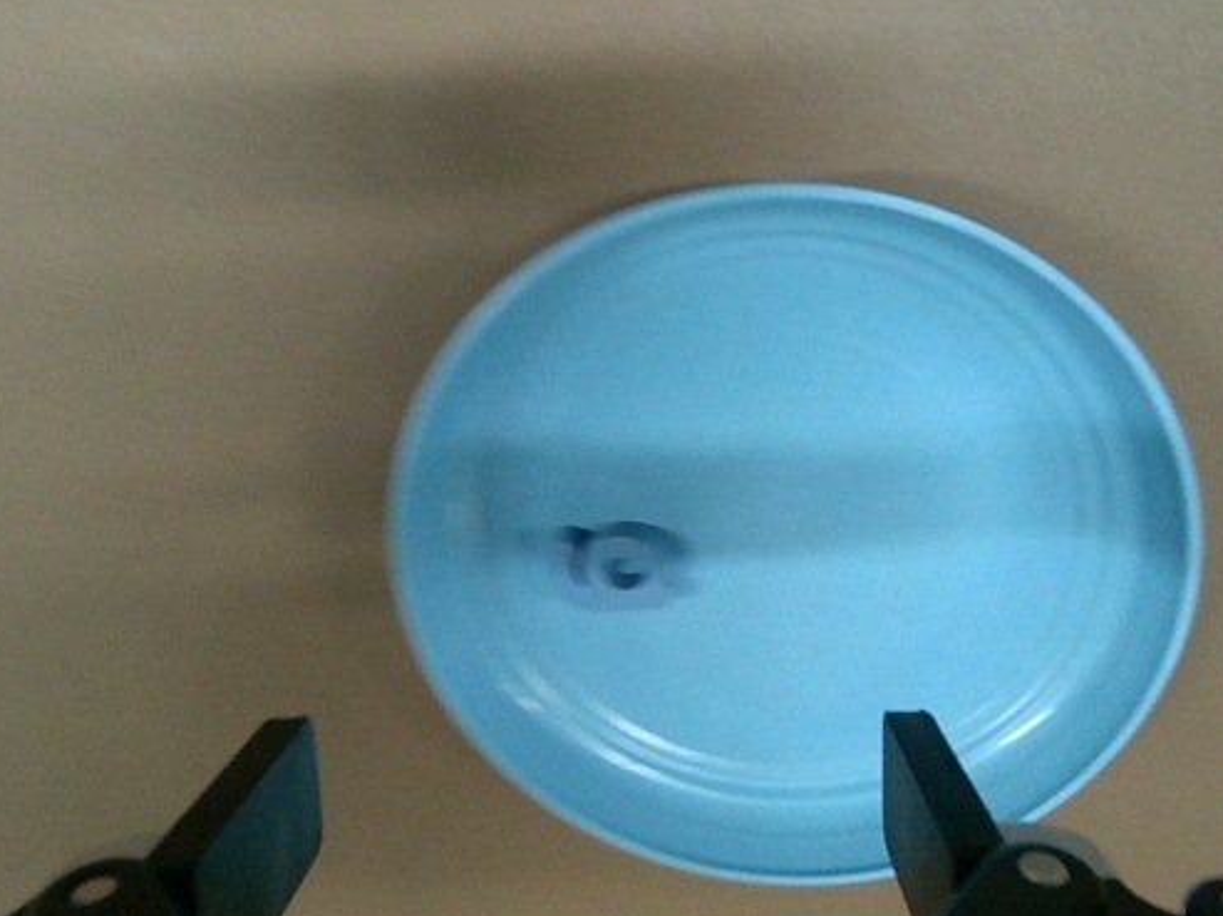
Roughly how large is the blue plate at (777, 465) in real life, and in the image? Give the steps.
Actual size ≈ 19.6 cm
Edge pixels: (393, 533), (1199, 533)
Apparent size = 1199 − 393 = 806 px
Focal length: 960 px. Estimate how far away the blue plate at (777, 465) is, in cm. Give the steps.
Distance from the camera = focal length × actual size / apparent size = 960 × 19.6 / 806 = 23.3 cm
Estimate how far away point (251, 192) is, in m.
0.24
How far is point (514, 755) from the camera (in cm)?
26.8
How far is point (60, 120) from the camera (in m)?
0.24
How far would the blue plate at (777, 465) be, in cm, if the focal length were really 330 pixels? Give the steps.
Distance from the camera = focal length × actual size / apparent size = 330 × 19.6 / 806 = 8.0 cm
